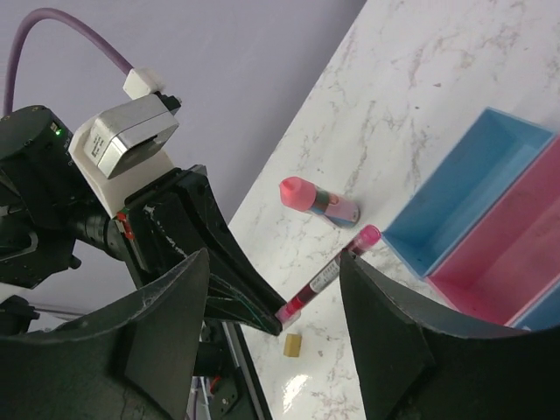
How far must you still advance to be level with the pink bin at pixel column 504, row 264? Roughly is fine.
95 mm
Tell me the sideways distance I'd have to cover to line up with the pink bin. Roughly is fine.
227 mm right
